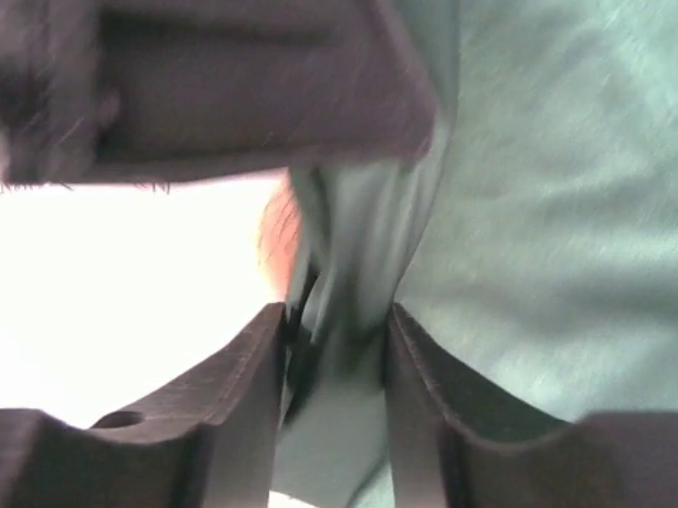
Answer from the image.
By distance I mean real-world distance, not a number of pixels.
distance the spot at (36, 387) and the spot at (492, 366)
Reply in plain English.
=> The distance is about 15.1cm.
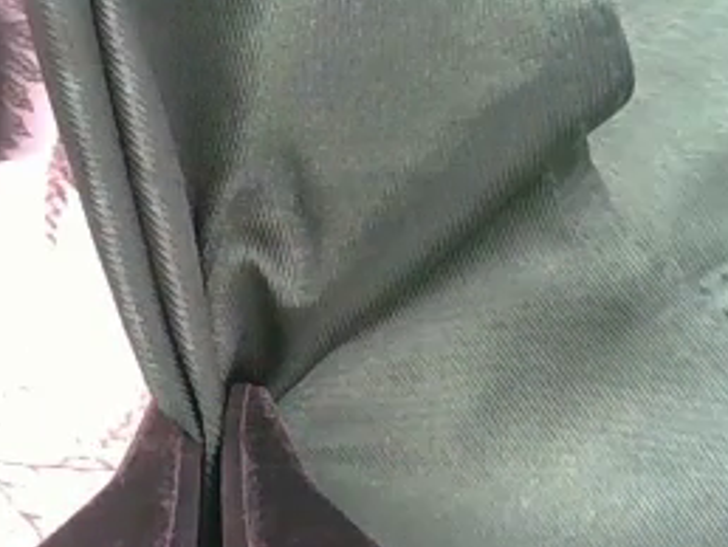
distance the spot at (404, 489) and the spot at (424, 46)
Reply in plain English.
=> The distance is about 6.2cm.
